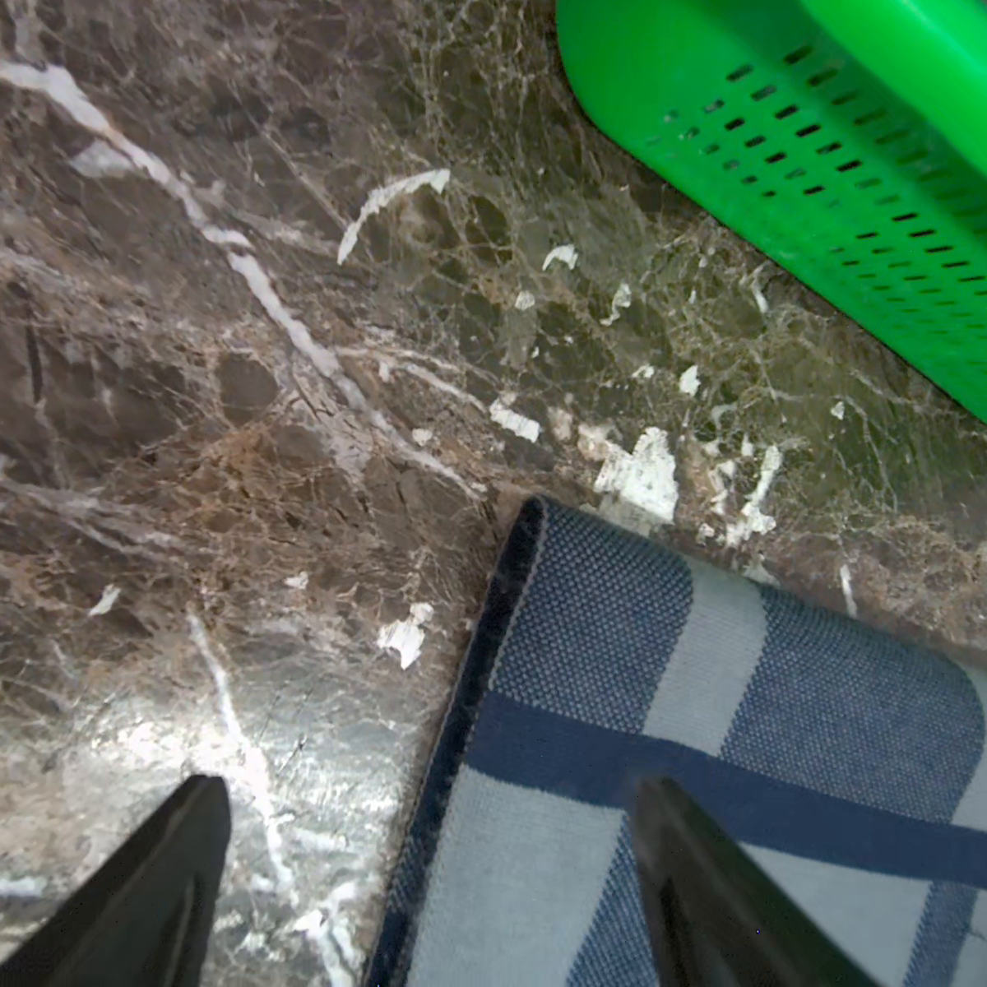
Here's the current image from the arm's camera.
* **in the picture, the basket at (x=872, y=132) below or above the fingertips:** above
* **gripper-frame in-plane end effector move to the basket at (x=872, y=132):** 3.7 inches to the right; 3.9 inches up
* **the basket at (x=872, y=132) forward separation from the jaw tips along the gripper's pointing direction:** 2.9 inches
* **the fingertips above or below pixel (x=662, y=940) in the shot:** above
